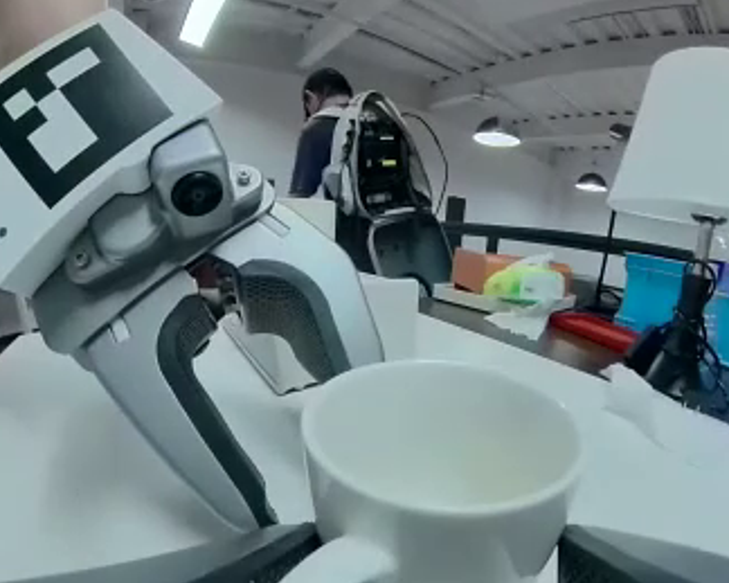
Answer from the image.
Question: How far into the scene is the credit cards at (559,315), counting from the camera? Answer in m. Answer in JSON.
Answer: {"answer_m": null}

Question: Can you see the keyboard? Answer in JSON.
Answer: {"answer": false}

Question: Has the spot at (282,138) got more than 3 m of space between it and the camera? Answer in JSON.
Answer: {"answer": true}

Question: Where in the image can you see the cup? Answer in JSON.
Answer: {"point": [444, 471]}

